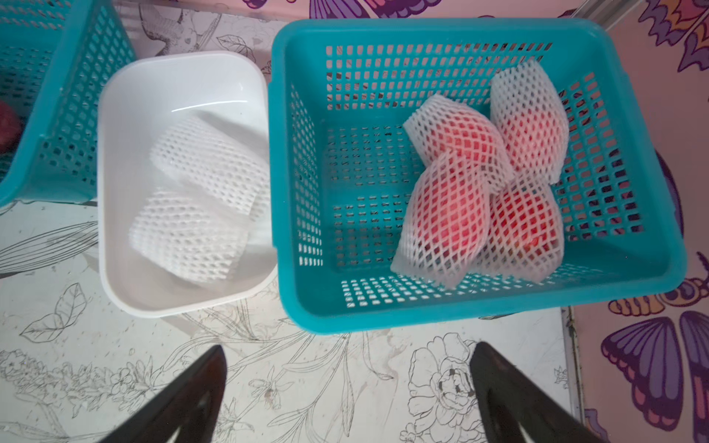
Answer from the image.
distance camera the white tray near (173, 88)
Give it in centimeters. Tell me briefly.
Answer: Roughly 29.2 cm.
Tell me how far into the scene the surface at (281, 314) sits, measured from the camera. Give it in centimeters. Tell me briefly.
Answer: 28.1 cm, roughly.
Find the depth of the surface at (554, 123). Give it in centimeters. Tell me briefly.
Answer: Around 26.2 cm.
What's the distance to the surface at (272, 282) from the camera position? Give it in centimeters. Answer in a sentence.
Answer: It's about 28.7 cm away.
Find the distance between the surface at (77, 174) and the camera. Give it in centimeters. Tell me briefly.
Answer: About 25.0 cm from the camera.
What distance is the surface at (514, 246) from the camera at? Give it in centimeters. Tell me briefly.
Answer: Close to 24.8 cm.
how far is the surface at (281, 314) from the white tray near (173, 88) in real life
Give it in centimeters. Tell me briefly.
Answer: Roughly 27.6 cm.
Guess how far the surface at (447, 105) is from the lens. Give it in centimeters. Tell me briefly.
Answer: Approximately 27.2 cm.
